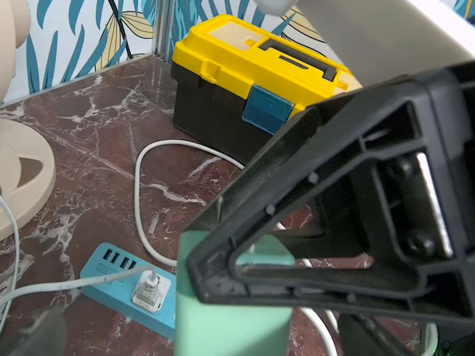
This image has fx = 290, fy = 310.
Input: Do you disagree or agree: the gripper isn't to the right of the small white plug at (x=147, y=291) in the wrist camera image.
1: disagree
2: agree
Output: 1: disagree
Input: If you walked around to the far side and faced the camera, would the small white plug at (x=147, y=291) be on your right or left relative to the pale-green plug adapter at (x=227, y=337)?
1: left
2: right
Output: 2: right
